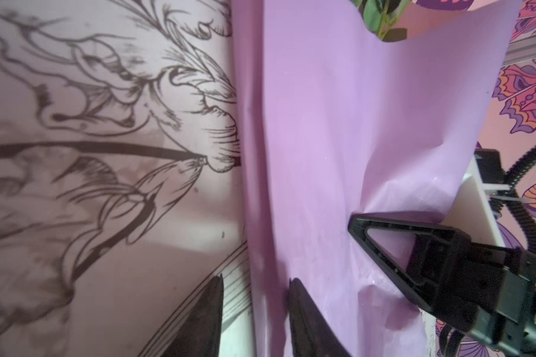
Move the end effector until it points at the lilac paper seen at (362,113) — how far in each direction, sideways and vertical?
81 mm right, 59 mm up

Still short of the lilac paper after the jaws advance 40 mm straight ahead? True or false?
true

